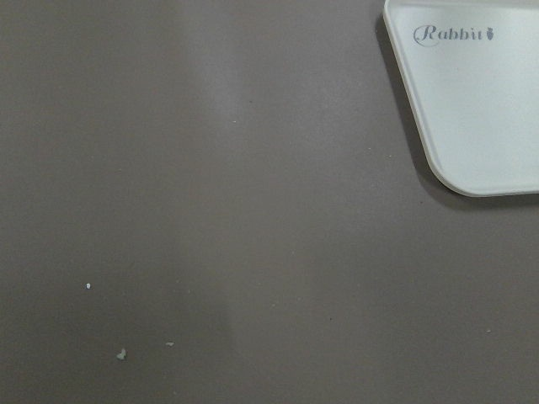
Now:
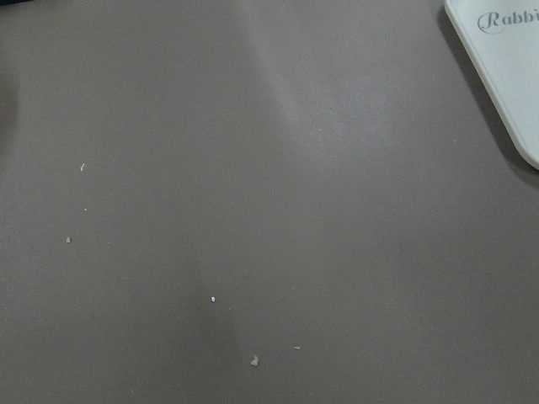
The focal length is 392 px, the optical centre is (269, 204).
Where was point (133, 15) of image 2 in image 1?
out of view
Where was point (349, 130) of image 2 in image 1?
[265, 124]
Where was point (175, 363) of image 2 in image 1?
[35, 349]
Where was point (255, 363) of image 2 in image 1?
[121, 356]
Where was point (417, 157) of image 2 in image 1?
[329, 161]
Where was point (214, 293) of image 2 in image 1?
[91, 279]
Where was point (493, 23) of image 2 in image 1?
[428, 36]
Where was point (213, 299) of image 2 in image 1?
[88, 285]
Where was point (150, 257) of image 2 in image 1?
[27, 235]
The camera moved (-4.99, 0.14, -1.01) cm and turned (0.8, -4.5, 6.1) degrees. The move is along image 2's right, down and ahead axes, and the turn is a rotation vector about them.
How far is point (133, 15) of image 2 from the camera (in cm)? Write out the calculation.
Match in image 1: out of view, so can't triangulate
Depth by eye: about 37.1 cm
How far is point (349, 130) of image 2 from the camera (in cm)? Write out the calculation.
Match in image 1: (265, 124)
Lens distortion: small
Corrected for the turn = (265, 124) rotated by (-0.8, 4.5, -6.1) degrees = (288, 129)
Disparity in x = 288 - 349 = -61 px
Pixels from centre = 288 - 269 = 19 px
Depth = (focal length * move right - pixels from centre * move ahead) / disparity = (392 * (-4.99) - 19 * (-1.01)) / (-61) = (-1956.08 - (-19.19)) / (-61) = -1936.89 / (-61) = 31.8 cm
